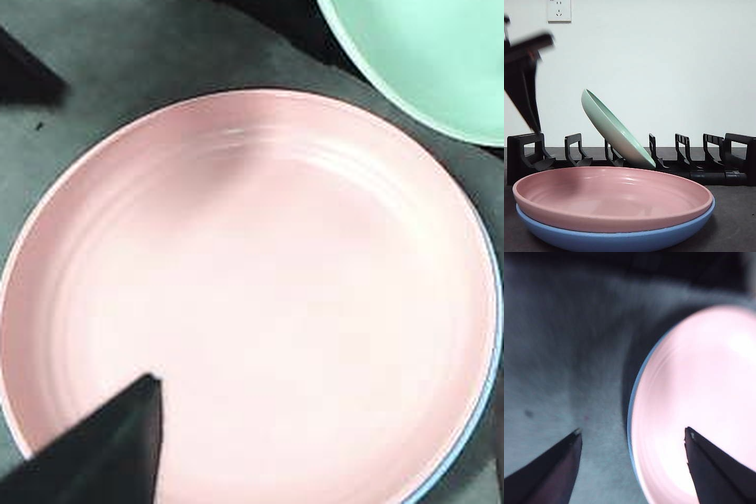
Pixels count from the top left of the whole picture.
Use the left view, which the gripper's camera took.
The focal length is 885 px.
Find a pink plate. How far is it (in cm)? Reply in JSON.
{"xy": [251, 319], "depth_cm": 38.1}
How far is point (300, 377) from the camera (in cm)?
36.6
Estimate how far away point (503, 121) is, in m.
0.378
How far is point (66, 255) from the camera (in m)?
0.389
